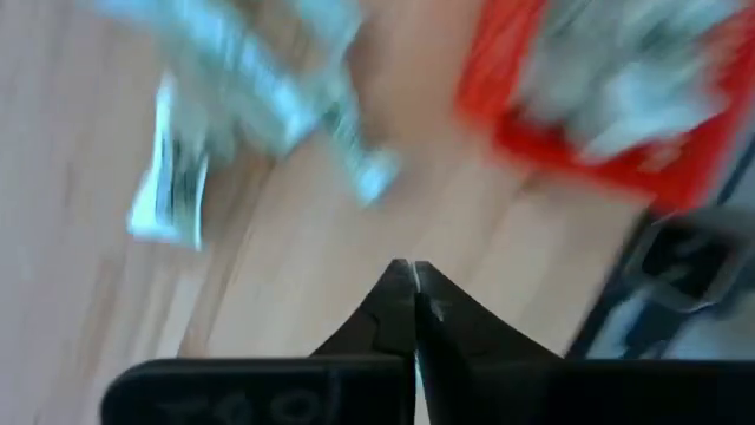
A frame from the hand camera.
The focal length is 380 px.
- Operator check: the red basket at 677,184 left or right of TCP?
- I'd say right.
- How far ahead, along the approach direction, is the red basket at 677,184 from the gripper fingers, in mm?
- Around 59 mm forward.
